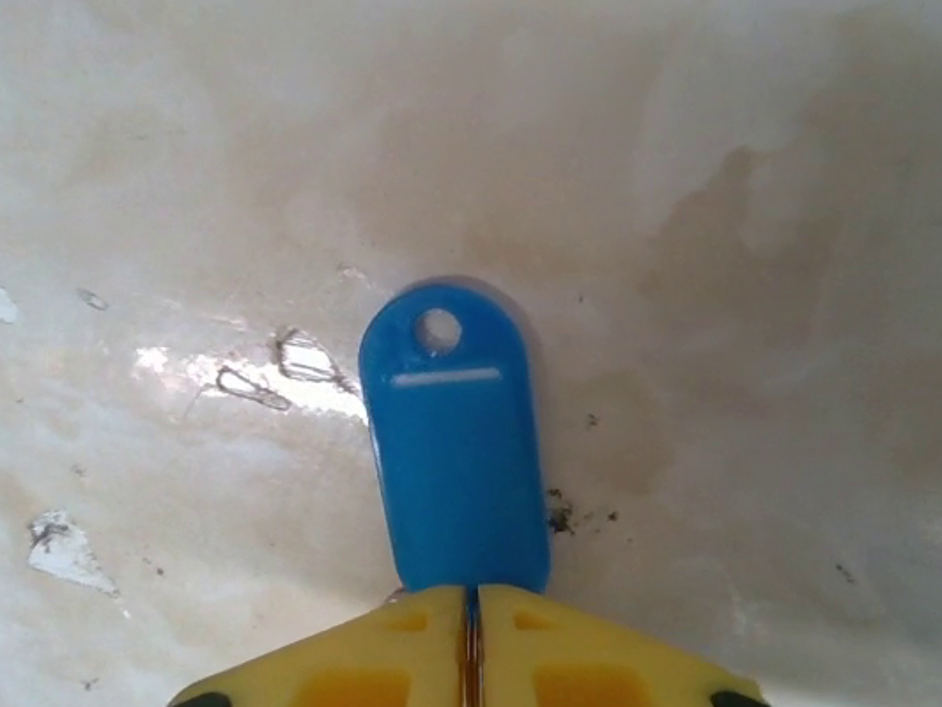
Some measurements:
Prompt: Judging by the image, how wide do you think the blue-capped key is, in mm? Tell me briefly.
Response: Probably around 21 mm.

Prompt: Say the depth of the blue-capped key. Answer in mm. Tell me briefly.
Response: Depth: 89 mm.

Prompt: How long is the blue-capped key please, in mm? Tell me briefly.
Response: Maybe 42 mm.

